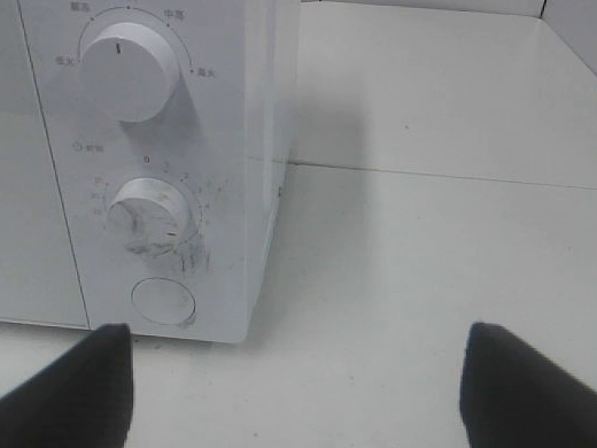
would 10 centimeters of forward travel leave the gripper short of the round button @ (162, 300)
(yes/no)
yes
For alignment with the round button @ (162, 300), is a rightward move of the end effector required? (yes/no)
no
